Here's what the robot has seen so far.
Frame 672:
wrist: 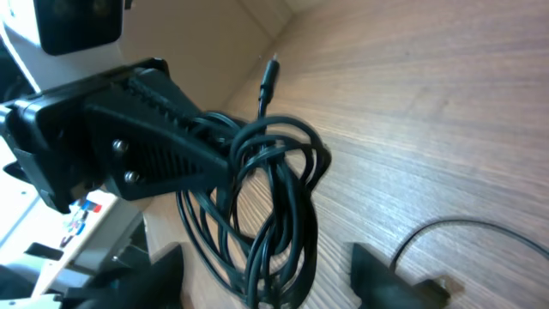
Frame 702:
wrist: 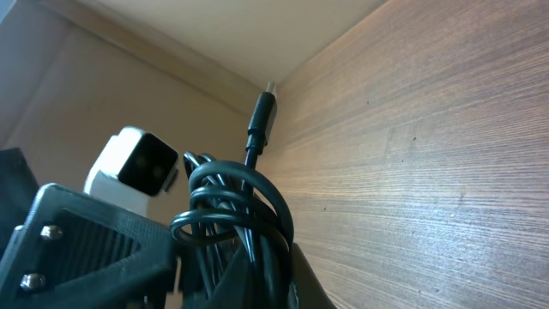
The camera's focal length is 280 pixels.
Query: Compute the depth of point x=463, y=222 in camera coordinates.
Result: approximately 24.0 cm
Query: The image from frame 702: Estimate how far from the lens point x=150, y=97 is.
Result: approximately 85.0 cm
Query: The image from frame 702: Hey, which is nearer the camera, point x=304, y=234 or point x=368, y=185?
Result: point x=368, y=185
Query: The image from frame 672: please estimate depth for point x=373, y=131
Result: approximately 36.5 cm
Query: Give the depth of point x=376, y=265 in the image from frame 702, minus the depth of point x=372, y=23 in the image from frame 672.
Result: -22.2 cm
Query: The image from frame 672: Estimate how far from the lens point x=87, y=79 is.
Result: approximately 14.9 cm
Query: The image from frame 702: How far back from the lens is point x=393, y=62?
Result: approximately 42.1 cm
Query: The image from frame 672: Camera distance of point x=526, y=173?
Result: approximately 22.2 cm
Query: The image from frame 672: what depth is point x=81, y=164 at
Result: approximately 14.4 cm
